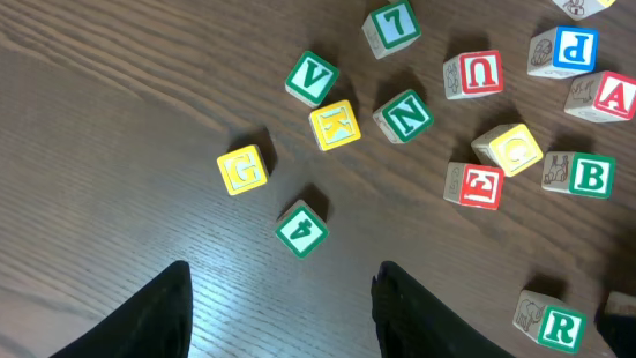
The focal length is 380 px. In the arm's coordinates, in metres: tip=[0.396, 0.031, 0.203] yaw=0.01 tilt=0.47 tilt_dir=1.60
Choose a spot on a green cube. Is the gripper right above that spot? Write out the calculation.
Green cube: at (301, 231)
Where the gripper would land: (280, 197)
Gap right in the image ≈ 0.016 m
Gap up in the image ≈ -0.022 m
Image right, in the arm's axes = (cos(yaw), sin(yaw)) = (cos(0.01), sin(0.01)) = (1.000, 0.010)
Image up, in the arm's axes = (-sin(yaw), cos(yaw)) = (-0.010, 1.000)
Move = gap right · image right + gap up · image up = 0.016 · (1.000, 0.010) + (-0.022) · (-0.010, 1.000) = (0.016, -0.022) m
Target = tip + move = (0.396, 0.031) + (0.016, -0.022) = (0.412, 0.009) m
Distance to move = √(0.016² + (-0.022)²) = 0.027 m
Lined up (within 0.02 m)? 0.027 ≥ 0.02, so no
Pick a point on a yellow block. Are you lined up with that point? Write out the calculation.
Yellow block: at (239, 163)
Where the gripper would land: (280, 197)
Gap right in the image ≈ -0.031 m
Gap up in the image ≈ 0.027 m
Image right, in the arm's axes = (cos(yaw), sin(yaw)) = (cos(0.01), sin(0.01)) = (1.000, 0.010)
Image up, in the arm's axes = (-sin(yaw), cos(yaw)) = (-0.010, 1.000)
Move = gap right · image right + gap up · image up = -0.031 · (1.000, 0.010) + 0.027 · (-0.010, 1.000) = (-0.031, 0.027) m
Target = tip + move = (0.396, 0.031) + (-0.031, 0.027) = (0.365, 0.058) m
Distance to move = √((-0.031)² + 0.027²) = 0.041 m
Lined up (within 0.02 m)? 0.041 ≥ 0.02, so no
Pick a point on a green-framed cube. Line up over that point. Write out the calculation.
Green-framed cube: at (314, 75)
Where the gripper would land: (280, 197)
Gap right in the image ≈ 0.024 m
Gap up in the image ≈ 0.092 m
Image right, in the arm's axes = (cos(yaw), sin(yaw)) = (cos(0.01), sin(0.01)) = (1.000, 0.010)
Image up, in the arm's axes = (-sin(yaw), cos(yaw)) = (-0.010, 1.000)
Move = gap right · image right + gap up · image up = 0.024 · (1.000, 0.010) + 0.092 · (-0.010, 1.000) = (0.023, 0.092) m
Target = tip + move = (0.396, 0.031) + (0.023, 0.092) = (0.419, 0.123) m
Distance to move = √(0.023² + 0.092²) = 0.095 m
Already lined up (within 0.02 m)? 0.095 ≥ 0.02, so no
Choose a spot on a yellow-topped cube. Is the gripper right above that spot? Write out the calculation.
Yellow-topped cube: at (506, 149)
Where the gripper would land: (280, 197)
Gap right in the image ≈ 0.163 m
Gap up in the image ≈ 0.038 m
Image right, in the arm's axes = (cos(yaw), sin(yaw)) = (cos(0.01), sin(0.01)) = (1.000, 0.010)
Image up, in the arm's axes = (-sin(yaw), cos(yaw)) = (-0.010, 1.000)
Move = gap right · image right + gap up · image up = 0.163 · (1.000, 0.010) + 0.038 · (-0.010, 1.000) = (0.163, 0.040) m
Target = tip + move = (0.396, 0.031) + (0.163, 0.040) = (0.559, 0.071) m
Distance to move = √(0.163² + 0.040²) = 0.168 m
Lined up (within 0.02 m)? 0.168 ≥ 0.02, so no
